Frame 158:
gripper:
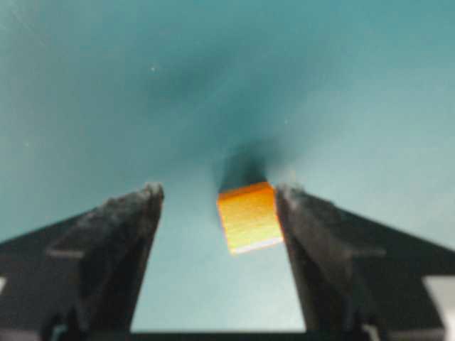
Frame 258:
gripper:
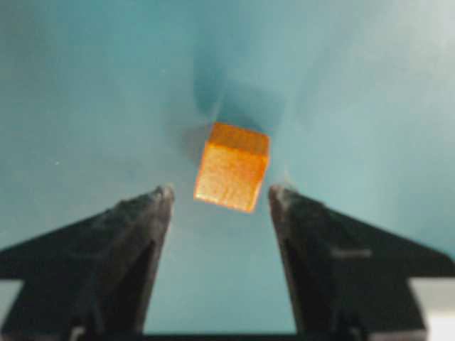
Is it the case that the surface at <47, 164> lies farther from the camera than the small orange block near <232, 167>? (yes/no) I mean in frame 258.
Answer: yes
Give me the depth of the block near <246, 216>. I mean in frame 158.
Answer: The camera is 8.0 inches from the block near <246, 216>.
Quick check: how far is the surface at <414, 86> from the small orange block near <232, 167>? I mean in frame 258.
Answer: Best guess: 3.1 inches.
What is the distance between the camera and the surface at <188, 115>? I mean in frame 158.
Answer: Around 8.8 inches.
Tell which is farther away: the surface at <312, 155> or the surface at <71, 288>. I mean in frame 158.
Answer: The surface at <312, 155>, I'd say.
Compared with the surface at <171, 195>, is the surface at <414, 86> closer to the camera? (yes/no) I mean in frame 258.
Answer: no
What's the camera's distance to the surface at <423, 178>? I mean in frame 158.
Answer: I'd estimate 8.8 inches.
